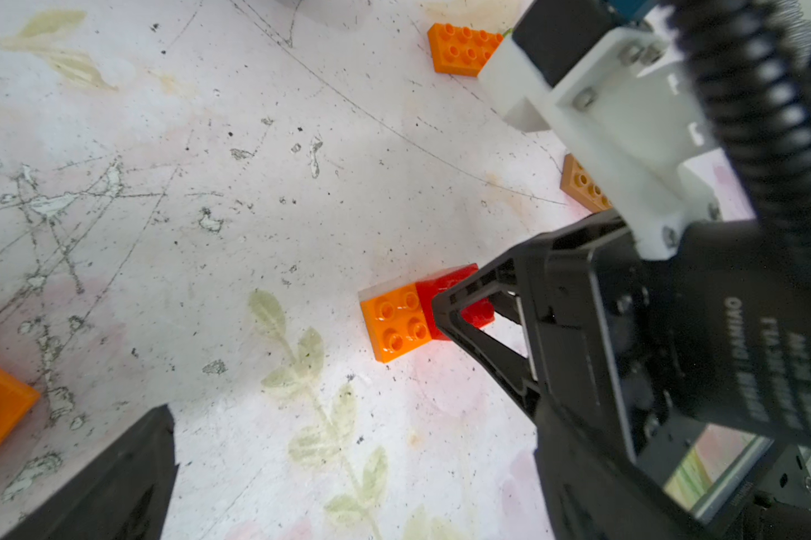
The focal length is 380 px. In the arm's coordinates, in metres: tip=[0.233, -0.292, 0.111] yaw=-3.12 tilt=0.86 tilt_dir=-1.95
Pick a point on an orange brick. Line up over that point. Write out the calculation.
Orange brick: at (463, 48)
Spot straight below the gripper: (273, 387)
Gap right in the picture ≈ 0.122 m
Gap up in the picture ≈ 0.210 m
Picture right, in the arm's axes = (cos(yaw), sin(yaw)) = (cos(-3.12), sin(-3.12)) = (-1.000, -0.022)
Picture up, in the arm's axes = (-sin(yaw), cos(yaw)) = (0.022, -1.000)
Move = gap right × picture right + gap up × picture up = 0.122 × (-1.000, -0.022) + 0.210 × (0.022, -1.000) = (-0.117, -0.213) m
New position = tip + move = (0.233, -0.292) + (-0.117, -0.213) = (0.116, -0.505) m
Length of the move = √((-0.117)² + (-0.213)²) = 0.243 m
Lined up to begin with (within 0.02 m)? 0.243 ≥ 0.02, so no
